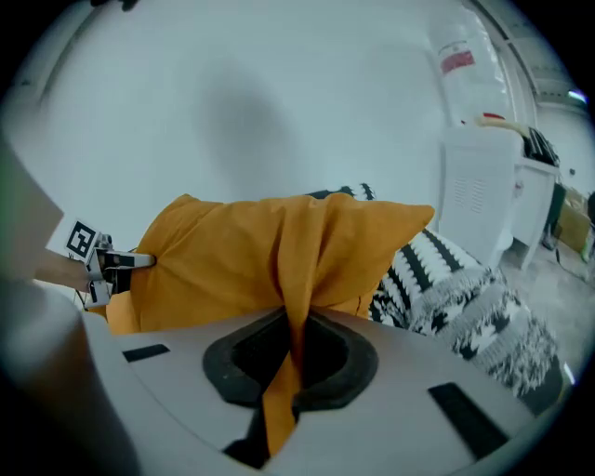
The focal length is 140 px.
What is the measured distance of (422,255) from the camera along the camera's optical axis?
229 millimetres

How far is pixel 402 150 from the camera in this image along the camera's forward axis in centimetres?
40.0

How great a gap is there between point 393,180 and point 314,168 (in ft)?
1.016

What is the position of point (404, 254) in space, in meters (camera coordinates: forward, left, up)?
(0.269, -0.244, -0.044)

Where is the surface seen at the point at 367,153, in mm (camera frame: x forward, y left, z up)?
(407, -242, 274)

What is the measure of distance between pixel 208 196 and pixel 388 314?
0.641 m

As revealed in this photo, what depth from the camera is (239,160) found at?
393 mm

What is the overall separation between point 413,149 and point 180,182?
2.852 ft

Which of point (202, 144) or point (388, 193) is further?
point (388, 193)

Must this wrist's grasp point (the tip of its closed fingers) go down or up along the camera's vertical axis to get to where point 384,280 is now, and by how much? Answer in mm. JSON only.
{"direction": "down", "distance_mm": 66}

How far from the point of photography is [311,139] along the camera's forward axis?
1.259 ft

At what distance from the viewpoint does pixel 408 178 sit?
44.6cm

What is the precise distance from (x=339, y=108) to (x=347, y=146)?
0.417ft

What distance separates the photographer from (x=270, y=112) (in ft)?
1.110

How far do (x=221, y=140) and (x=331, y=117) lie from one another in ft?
1.145

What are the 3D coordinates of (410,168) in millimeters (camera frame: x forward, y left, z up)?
(429, -445, 258)

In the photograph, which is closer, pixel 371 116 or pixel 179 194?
pixel 371 116

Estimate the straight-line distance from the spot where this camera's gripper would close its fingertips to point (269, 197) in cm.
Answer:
39.6

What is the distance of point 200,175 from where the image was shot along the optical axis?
0.398 metres

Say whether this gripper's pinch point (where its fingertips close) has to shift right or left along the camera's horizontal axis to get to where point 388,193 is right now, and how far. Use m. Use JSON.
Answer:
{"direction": "right", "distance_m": 0.357}

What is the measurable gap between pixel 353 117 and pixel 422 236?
407 mm

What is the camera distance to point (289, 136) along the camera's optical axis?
0.375 meters

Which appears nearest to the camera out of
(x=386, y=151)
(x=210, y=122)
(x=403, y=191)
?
(x=210, y=122)

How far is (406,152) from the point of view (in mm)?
404

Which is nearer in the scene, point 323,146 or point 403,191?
point 323,146

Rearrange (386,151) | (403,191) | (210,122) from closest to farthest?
(210,122), (386,151), (403,191)

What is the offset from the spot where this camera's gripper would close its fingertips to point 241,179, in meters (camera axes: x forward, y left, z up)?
(0.313, 0.170, 0.230)
